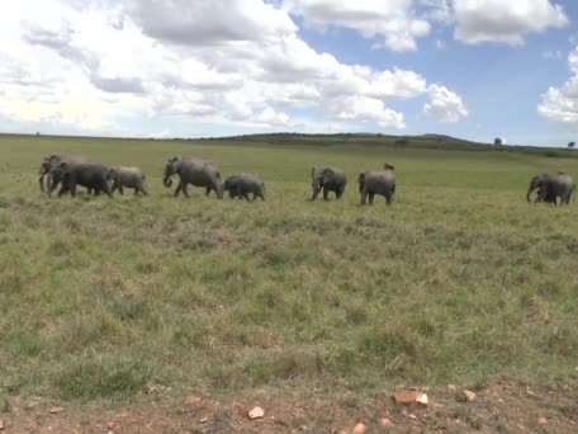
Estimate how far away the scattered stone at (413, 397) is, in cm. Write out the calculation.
Opposite edges: (392, 396), (429, 397)
Physical size ≈ 34.1 cm
Size in the image = √((429 − 392)² + (397 − 396)²) = 37 px
Focal length ≈ 670 px
Distance from the camera = focal length × physical size / size in the image = 670 × 34.1 / 37 = 617.5 cm
